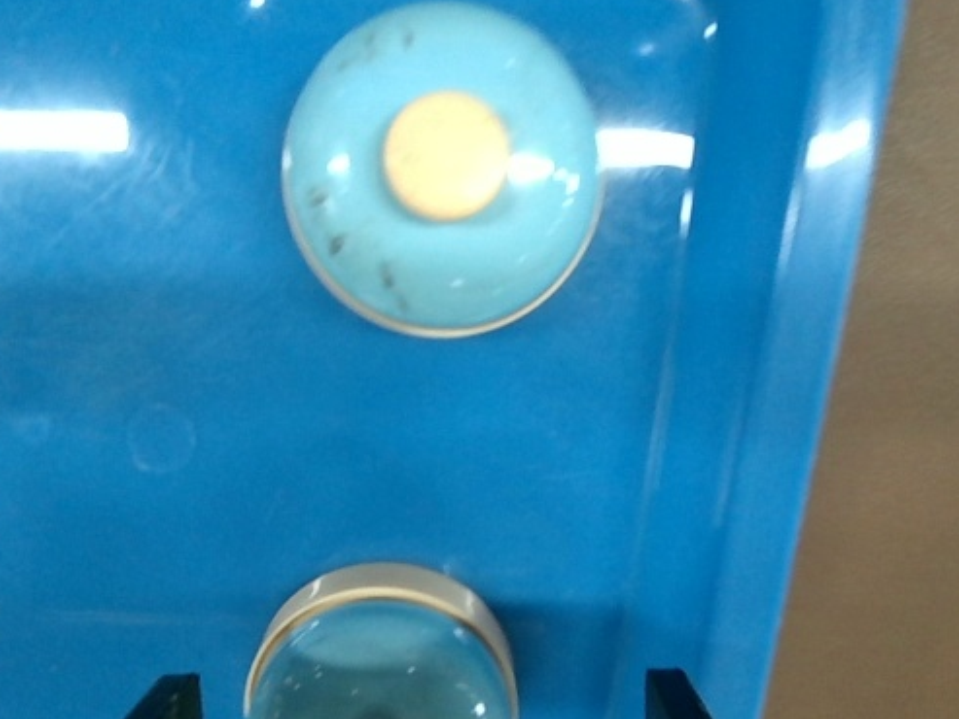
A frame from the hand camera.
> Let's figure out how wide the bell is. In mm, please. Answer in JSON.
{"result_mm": 56}
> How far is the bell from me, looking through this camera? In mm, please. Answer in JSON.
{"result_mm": 119}
